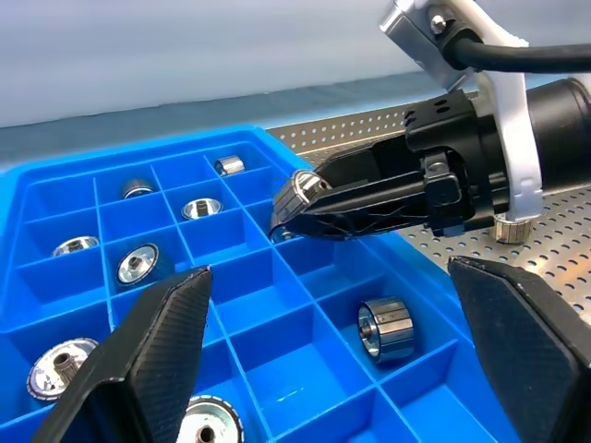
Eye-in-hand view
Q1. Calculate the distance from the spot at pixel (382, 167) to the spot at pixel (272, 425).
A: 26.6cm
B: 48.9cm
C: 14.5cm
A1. C

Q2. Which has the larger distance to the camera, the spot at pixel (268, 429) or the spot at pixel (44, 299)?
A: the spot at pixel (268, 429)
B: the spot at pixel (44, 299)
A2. B

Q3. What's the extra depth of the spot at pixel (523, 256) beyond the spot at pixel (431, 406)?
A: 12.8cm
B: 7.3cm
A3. A

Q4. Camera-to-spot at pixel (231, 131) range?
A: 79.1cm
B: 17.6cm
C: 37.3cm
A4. C

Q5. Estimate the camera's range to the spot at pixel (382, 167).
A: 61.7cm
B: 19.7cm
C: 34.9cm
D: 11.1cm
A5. B

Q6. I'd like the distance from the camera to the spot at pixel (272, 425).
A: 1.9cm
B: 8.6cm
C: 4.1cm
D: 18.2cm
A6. D

